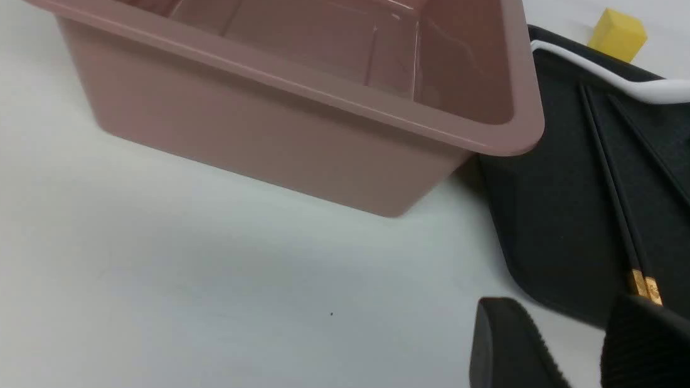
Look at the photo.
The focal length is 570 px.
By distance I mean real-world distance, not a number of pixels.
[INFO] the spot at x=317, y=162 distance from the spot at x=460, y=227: 9.6 centimetres
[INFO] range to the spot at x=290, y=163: 27.1 centimetres
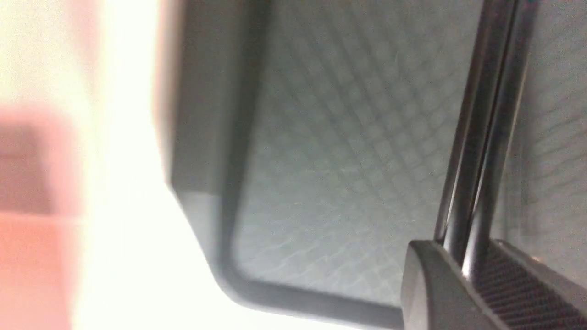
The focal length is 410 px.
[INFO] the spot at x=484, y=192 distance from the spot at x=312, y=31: 12.5 centimetres
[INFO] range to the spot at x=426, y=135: 22.2 centimetres
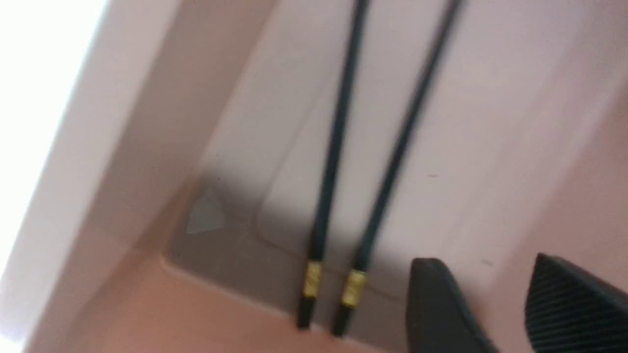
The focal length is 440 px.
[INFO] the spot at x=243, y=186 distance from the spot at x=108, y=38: 11.1 centimetres
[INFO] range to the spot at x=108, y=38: 10.9 centimetres
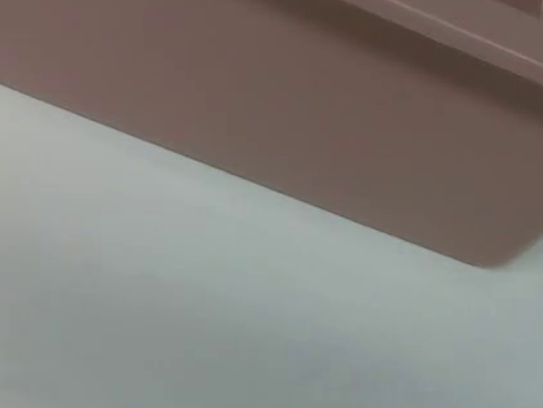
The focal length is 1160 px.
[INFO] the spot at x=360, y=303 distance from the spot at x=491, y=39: 8.7 centimetres
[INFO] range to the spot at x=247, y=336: 25.9 centimetres
